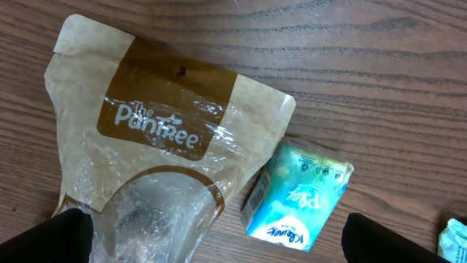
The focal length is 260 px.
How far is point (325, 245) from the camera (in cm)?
22.5
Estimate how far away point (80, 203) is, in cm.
16.5
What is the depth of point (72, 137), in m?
0.16
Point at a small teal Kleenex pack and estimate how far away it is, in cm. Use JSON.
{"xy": [306, 172], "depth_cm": 17.1}
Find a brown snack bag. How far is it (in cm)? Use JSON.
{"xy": [171, 123], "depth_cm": 16.6}
